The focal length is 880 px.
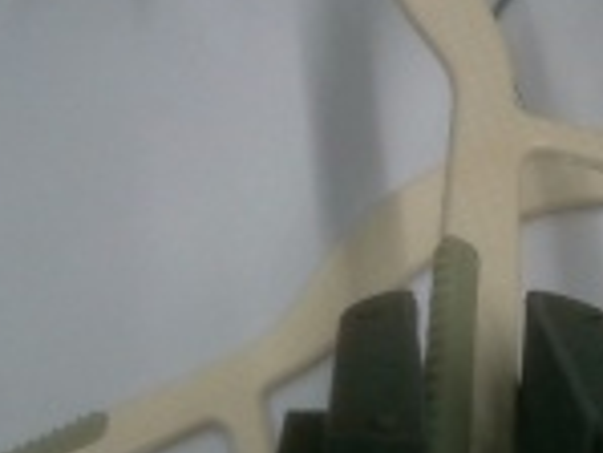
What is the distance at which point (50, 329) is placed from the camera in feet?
0.607

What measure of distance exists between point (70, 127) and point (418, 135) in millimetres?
78

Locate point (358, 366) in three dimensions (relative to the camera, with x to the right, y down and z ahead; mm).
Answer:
(6, 14, 89)

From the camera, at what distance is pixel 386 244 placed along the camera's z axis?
0.188 m

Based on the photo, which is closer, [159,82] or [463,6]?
[463,6]

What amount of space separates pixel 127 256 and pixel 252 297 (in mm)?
28

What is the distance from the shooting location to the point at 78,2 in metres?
0.221

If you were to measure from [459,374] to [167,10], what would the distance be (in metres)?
0.144

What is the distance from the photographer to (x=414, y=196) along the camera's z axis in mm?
193

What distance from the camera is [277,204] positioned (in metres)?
0.196

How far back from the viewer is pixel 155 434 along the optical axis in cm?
17.2

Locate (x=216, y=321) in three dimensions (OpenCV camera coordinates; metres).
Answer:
(-0.017, 0.020, 0.185)

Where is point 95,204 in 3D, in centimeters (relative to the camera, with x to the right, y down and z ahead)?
(-4.4, -0.4, 19.7)

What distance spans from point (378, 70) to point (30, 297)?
93 millimetres

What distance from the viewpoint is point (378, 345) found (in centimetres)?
9.4

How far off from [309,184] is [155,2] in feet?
0.201

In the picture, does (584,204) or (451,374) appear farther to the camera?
(584,204)

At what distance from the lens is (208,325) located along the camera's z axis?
7.25 inches

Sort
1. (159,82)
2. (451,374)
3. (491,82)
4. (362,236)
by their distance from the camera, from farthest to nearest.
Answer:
(159,82), (362,236), (491,82), (451,374)

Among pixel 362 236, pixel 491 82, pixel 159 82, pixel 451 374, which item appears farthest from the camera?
pixel 159 82

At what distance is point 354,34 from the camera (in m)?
0.215

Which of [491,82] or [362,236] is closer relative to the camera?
[491,82]

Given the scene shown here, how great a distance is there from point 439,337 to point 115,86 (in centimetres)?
12.7
